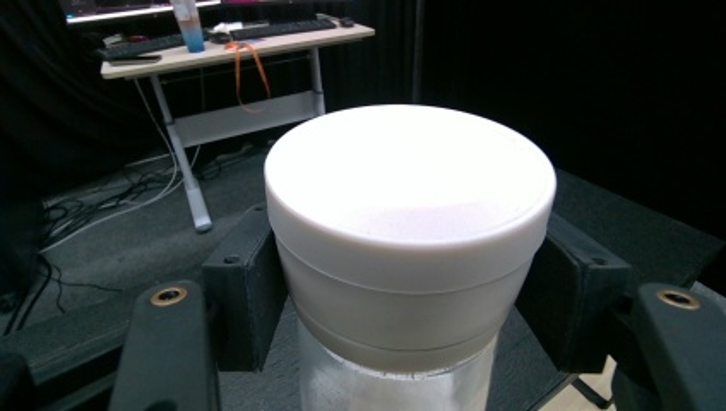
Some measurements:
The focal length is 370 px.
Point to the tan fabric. No tan fabric in view.
